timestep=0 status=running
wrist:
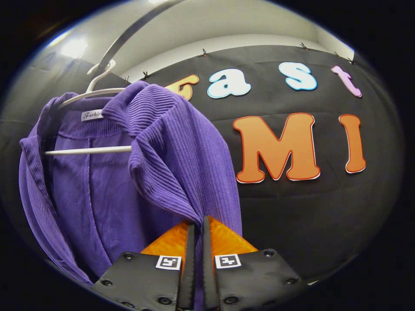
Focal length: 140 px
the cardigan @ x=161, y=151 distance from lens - 5 in
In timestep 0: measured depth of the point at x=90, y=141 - 6 in
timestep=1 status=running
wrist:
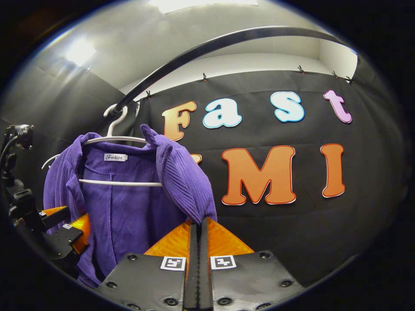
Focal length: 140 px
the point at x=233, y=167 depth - 28 in
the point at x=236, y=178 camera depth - 27 in
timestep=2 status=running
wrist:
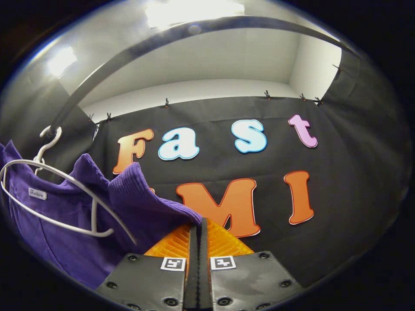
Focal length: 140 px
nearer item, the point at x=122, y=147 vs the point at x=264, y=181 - The point at x=264, y=181
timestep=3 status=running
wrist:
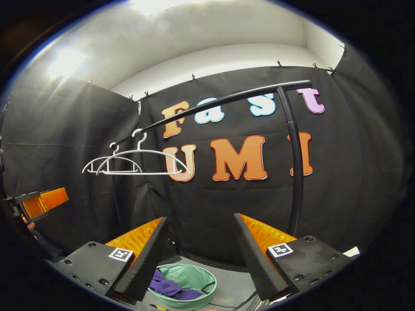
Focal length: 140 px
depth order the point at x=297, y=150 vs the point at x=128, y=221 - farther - The point at x=128, y=221
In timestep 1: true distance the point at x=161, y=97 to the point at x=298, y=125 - 45 in
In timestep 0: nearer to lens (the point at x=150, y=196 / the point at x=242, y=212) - The point at x=150, y=196
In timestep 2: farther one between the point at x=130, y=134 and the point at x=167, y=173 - The point at x=130, y=134
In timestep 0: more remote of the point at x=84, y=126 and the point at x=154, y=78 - The point at x=154, y=78
